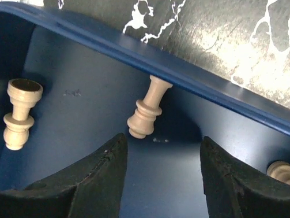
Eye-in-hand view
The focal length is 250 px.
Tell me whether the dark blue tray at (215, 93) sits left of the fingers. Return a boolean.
false
